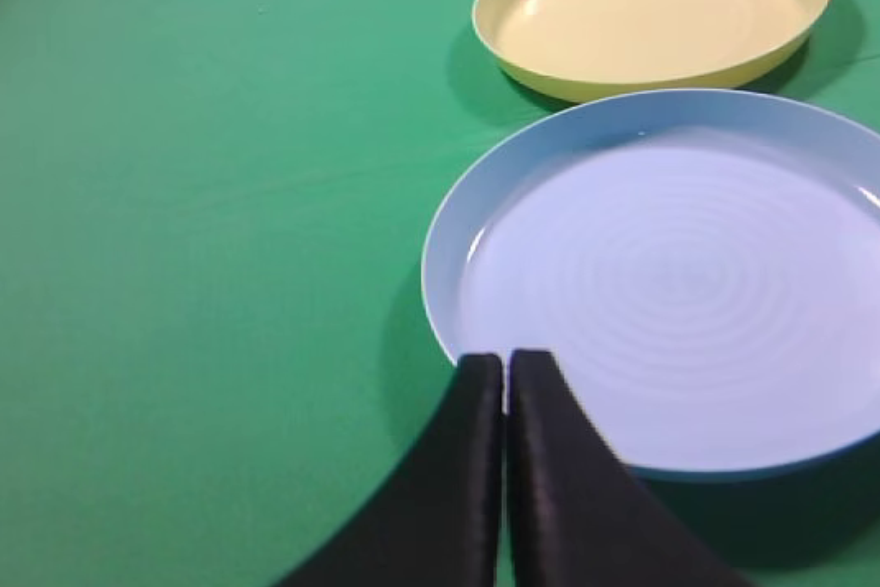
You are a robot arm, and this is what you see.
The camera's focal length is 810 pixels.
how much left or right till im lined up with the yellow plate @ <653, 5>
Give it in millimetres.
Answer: 92 millimetres right
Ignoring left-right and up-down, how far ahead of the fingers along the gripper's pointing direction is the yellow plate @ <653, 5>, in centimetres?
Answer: 39.7 centimetres
